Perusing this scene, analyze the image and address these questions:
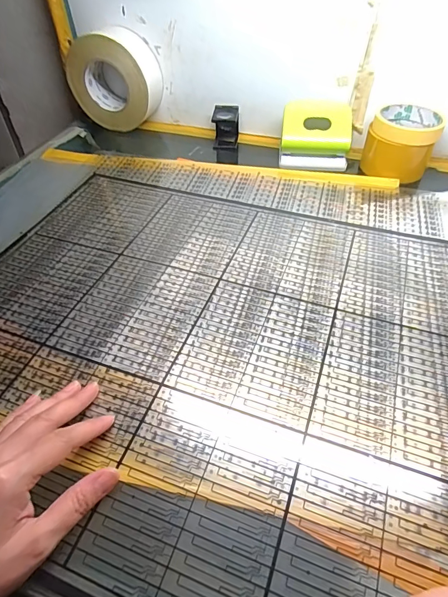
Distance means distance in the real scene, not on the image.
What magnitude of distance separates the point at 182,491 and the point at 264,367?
0.391 feet

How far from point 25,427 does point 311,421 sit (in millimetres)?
208

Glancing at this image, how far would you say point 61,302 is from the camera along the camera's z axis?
39.4 cm

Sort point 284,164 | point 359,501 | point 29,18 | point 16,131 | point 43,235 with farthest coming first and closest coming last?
point 16,131, point 29,18, point 284,164, point 43,235, point 359,501

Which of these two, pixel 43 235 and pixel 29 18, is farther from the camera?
pixel 29 18

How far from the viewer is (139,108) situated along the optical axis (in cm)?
64.4

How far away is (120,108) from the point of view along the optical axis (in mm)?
663

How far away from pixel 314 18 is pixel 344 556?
0.62 metres

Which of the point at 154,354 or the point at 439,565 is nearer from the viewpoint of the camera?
the point at 439,565

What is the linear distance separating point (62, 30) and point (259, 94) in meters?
0.33

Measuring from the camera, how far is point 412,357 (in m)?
0.34

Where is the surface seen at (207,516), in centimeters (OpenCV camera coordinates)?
(-1.1, 14.5, 25.7)

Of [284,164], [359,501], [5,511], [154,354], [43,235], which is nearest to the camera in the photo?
[5,511]

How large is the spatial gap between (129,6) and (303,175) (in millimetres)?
371

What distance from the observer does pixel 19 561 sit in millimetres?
224

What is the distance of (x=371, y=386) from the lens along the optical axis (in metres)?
0.32

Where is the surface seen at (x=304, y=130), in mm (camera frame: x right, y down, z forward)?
(117, -243, 562)

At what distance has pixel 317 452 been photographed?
0.928 feet

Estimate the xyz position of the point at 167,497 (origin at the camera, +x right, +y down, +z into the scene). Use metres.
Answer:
(-0.039, 0.137, 0.266)

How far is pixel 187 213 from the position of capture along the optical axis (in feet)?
1.64

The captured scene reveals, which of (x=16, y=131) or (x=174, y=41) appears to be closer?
(x=174, y=41)

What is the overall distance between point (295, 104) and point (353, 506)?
1.733 feet

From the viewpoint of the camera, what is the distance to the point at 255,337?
1.179 ft
